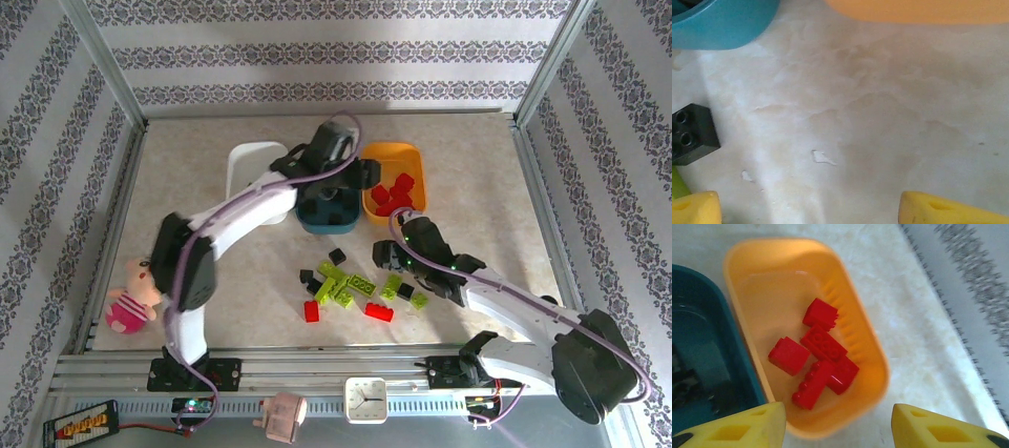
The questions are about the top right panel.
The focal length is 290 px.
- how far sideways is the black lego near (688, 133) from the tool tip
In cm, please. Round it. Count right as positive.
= -8
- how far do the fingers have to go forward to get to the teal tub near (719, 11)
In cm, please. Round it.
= 9
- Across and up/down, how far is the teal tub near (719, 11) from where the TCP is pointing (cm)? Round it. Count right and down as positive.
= (-5, -5)
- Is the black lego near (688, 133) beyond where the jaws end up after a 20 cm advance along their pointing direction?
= No
